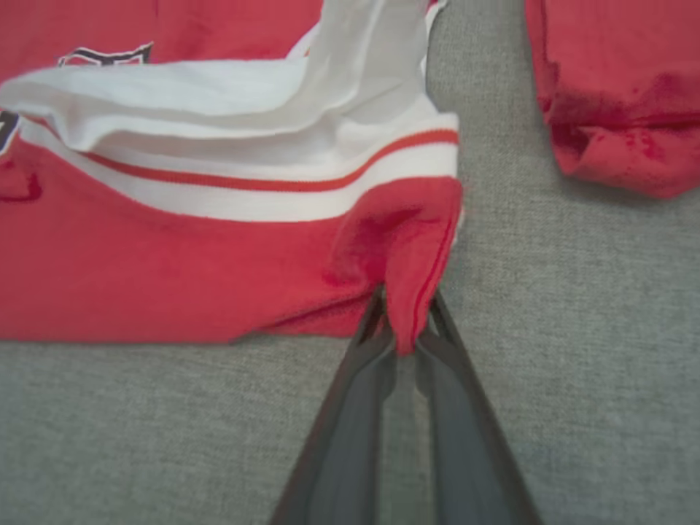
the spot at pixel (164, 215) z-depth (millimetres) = 130
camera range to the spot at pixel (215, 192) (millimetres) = 127
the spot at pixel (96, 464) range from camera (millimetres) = 115
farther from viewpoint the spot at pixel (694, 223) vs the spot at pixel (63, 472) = spot at pixel (63, 472)
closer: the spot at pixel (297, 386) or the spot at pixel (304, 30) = spot at pixel (297, 386)
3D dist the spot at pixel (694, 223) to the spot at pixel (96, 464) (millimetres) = 196
